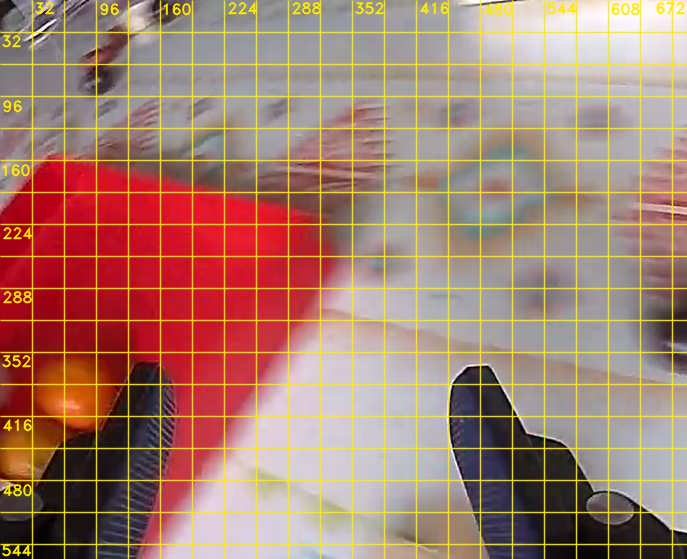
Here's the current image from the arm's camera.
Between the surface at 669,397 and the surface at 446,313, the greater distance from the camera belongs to the surface at 446,313.
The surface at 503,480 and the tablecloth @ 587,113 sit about 223 mm from each other.
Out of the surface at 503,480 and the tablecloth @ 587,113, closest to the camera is the surface at 503,480.
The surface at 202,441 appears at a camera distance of 231 mm.
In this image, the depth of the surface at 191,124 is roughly 398 mm.
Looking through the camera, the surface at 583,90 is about 278 mm away.
